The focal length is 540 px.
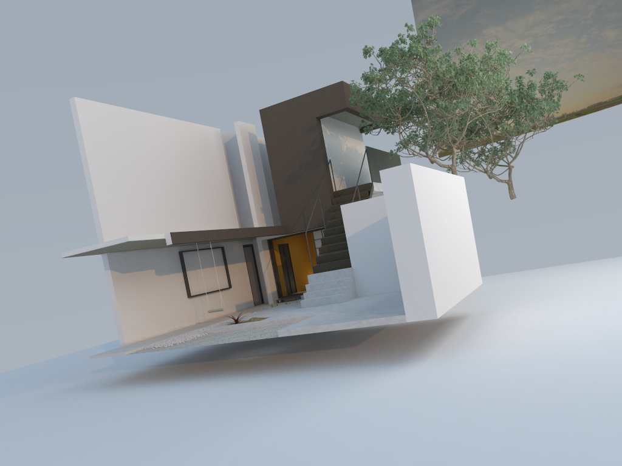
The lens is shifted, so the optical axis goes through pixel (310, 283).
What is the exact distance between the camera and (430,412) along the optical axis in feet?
19.0

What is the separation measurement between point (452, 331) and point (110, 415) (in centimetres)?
628

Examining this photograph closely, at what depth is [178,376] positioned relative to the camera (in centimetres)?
1104

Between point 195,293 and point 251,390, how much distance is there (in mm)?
6921

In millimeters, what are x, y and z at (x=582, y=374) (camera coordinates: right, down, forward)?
(3104, 1041, 6125)

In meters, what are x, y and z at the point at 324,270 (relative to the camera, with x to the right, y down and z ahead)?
(0.33, -0.33, 13.45)

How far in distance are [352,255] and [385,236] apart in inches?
37.4

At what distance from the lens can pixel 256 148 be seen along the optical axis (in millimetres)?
17368

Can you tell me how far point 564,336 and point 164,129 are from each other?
11478 millimetres

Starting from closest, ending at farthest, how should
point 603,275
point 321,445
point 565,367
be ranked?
point 321,445 < point 565,367 < point 603,275

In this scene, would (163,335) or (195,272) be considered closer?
(163,335)

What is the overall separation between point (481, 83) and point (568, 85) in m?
11.5

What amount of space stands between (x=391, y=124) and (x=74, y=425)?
1023 cm

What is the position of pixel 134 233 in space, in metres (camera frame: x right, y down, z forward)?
(-4.35, -1.24, 13.22)

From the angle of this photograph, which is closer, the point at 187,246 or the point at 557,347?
the point at 557,347

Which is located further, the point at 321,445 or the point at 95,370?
the point at 95,370

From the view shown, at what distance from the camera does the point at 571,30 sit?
70.3 ft

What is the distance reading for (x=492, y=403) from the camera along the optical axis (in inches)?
225

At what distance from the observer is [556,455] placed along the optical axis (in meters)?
4.22

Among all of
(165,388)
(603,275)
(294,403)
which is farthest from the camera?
(603,275)

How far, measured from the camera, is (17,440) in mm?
8103

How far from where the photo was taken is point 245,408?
7.45m

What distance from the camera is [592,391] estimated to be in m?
5.51
